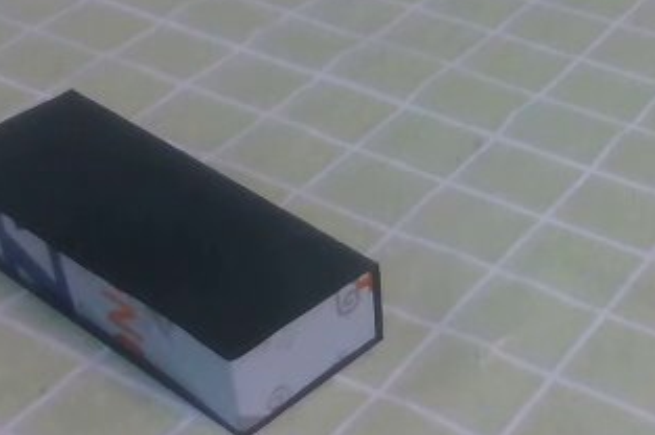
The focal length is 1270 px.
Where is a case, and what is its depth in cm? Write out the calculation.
Pixel: (147, 233)
Opposite edges: (94, 334), (210, 168)
Size in the image = sqrt((210 - 94)^2 + (334 - 168)^2) = 203 px
Actual size ≈ 7.5 cm
Depth = focal length * actual size / size in the image = 1270 * 7.5 / 203 = 46.9 cm
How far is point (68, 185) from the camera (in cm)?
47.2
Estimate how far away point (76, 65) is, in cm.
64.6
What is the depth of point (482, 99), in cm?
62.7
